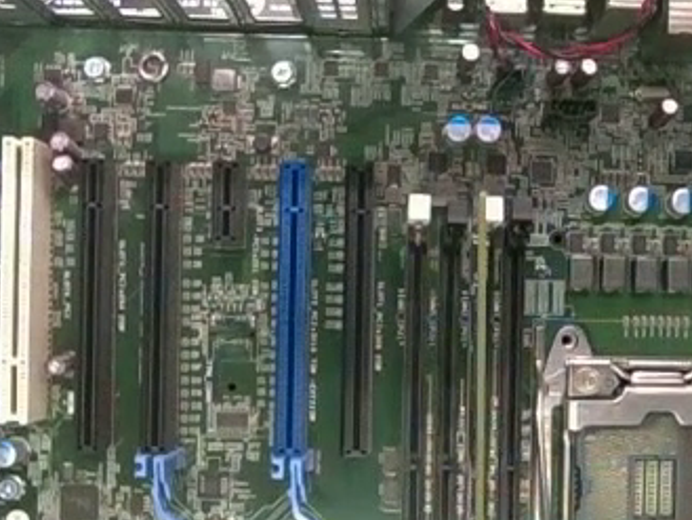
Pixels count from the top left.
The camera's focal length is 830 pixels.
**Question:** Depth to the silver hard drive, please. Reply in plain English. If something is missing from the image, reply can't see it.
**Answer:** can't see it

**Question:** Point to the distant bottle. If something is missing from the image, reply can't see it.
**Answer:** can't see it

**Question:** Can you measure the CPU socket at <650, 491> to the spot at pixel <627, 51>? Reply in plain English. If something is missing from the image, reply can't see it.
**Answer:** My estimate is 6 inches.

